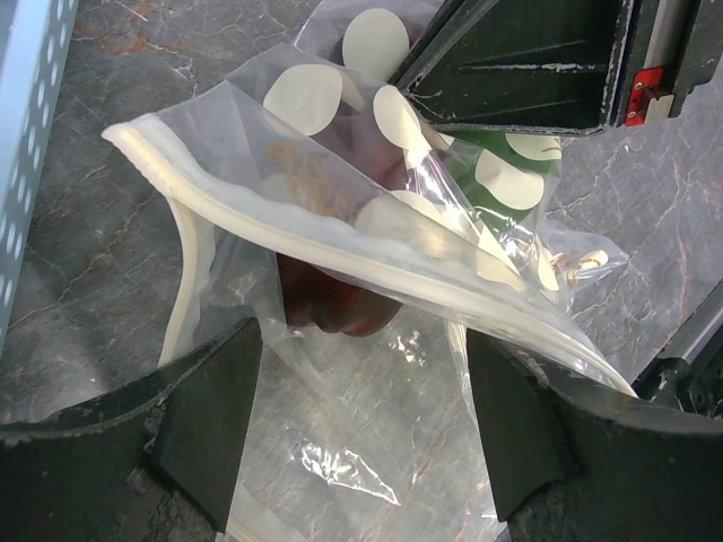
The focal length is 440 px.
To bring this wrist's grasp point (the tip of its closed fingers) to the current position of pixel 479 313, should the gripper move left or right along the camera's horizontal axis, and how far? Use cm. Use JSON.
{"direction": "right", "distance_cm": 3.0}

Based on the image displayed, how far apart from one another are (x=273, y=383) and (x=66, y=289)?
0.287ft

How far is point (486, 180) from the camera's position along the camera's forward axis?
0.168 metres

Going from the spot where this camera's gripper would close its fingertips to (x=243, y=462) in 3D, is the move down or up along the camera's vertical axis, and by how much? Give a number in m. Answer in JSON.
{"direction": "down", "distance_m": 0.061}

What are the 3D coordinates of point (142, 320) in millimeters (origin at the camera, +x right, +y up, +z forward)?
(-88, -19, 170)

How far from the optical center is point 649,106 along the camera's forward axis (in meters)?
0.138

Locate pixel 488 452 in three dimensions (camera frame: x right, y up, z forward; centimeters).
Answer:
(3.3, -5.0, 12.1)

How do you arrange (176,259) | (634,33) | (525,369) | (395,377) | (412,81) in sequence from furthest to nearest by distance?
(395,377) > (176,259) > (412,81) > (634,33) > (525,369)

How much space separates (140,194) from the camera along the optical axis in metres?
0.175

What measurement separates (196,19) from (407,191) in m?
0.137

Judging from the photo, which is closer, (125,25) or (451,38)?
(451,38)

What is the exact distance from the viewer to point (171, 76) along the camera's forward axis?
186 millimetres

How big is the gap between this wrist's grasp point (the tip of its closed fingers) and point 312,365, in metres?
0.062

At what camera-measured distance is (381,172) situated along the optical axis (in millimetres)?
138

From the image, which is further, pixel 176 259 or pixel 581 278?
pixel 581 278

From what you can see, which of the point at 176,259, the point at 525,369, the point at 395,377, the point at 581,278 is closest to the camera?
the point at 525,369

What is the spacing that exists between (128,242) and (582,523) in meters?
0.171

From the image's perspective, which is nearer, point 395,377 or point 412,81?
point 412,81

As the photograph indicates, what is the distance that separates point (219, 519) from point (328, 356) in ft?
0.339

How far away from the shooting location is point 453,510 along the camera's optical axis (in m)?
0.230

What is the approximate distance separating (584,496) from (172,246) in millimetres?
165

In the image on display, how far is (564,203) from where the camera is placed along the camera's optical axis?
0.303 metres

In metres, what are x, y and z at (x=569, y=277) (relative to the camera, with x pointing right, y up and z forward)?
(0.133, -0.005, 0.290)

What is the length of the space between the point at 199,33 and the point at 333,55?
0.063 m

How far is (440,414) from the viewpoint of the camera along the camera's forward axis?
0.232 m

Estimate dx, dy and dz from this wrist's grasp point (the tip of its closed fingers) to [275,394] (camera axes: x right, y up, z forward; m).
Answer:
(-0.038, -0.035, 0.042)

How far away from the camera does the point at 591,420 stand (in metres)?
0.067
